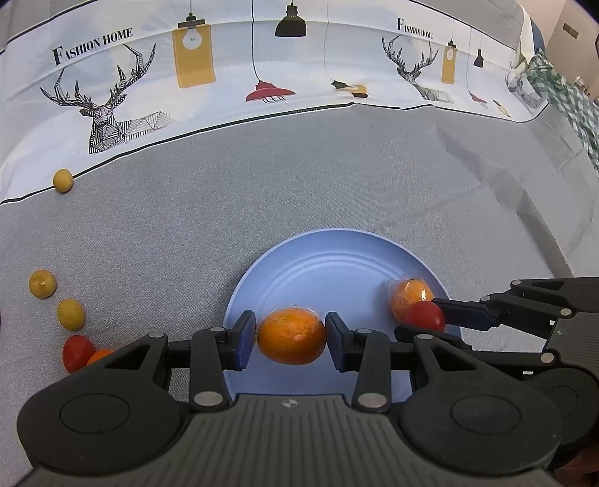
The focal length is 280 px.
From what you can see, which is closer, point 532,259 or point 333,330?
point 333,330

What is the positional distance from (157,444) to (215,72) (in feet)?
1.541

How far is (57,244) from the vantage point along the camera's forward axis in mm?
210

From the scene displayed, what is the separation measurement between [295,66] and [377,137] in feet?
0.678

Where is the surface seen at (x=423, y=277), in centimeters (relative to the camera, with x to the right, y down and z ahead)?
(11.9, 2.4, 23.4)

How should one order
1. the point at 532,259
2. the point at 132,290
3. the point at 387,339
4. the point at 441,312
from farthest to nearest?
the point at 532,259 → the point at 132,290 → the point at 441,312 → the point at 387,339

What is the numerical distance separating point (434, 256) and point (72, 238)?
38.3 cm

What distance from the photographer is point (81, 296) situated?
0.194 meters

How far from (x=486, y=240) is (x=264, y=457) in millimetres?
369

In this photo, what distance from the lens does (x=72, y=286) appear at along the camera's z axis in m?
0.196

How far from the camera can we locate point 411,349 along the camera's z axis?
9.0 centimetres

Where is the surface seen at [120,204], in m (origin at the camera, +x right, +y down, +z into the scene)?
(-0.180, -0.049, 0.248)

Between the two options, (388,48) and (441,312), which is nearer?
(441,312)

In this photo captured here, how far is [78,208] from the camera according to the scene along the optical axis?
9.25 inches

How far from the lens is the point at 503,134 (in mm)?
504

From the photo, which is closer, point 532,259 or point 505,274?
point 505,274

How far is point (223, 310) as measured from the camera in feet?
0.707

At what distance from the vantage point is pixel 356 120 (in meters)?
0.371

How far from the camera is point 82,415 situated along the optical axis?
43 mm

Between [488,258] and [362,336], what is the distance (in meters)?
0.286

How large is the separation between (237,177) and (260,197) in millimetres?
36

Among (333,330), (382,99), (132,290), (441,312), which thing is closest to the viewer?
(333,330)

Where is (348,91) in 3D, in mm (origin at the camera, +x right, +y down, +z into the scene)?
(90, -259, 393)
